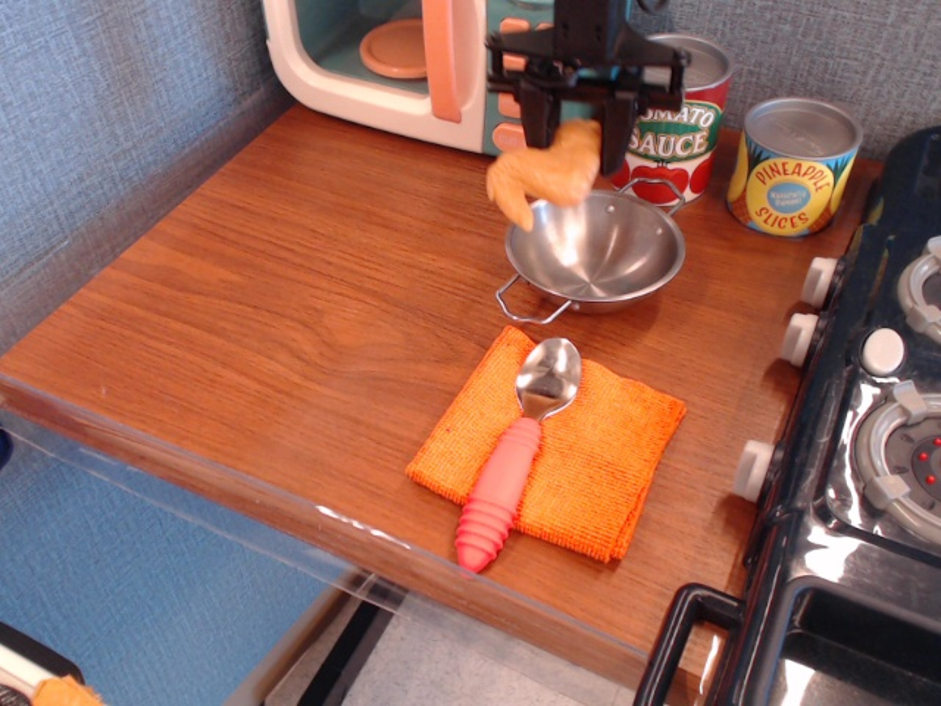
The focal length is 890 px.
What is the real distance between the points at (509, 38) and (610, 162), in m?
0.083
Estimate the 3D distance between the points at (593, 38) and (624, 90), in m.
0.031
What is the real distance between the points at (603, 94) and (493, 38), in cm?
6.4
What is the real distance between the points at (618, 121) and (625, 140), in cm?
1.2
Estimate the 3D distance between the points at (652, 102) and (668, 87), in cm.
1.1
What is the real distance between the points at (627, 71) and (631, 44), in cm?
1.3
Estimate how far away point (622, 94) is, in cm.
44.7
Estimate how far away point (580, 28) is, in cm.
43.2
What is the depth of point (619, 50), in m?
0.446
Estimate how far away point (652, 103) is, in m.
0.455
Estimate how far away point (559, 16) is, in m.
0.431
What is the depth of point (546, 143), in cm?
48.3
